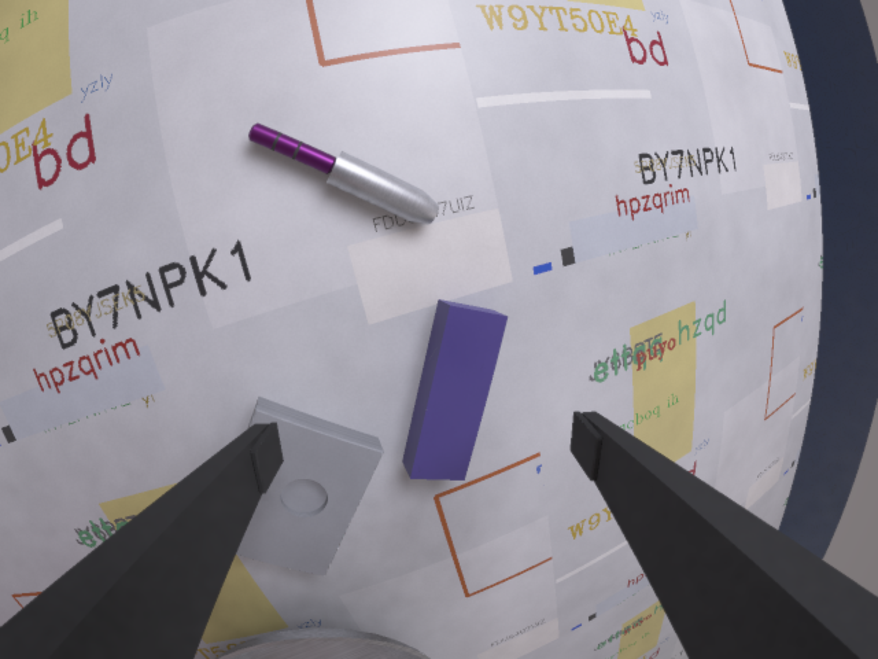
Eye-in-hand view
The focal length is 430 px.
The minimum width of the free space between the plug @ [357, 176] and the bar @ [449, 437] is 2.7 cm.
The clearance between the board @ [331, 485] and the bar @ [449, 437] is 1.2 cm.
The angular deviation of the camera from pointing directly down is 22°.
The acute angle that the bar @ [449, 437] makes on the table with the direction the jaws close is 75°.
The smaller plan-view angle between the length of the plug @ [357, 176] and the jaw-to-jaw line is 27°.
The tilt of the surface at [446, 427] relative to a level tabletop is 0°.
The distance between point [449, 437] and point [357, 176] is 9.6 cm.
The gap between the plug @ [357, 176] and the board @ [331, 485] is 7.7 cm.
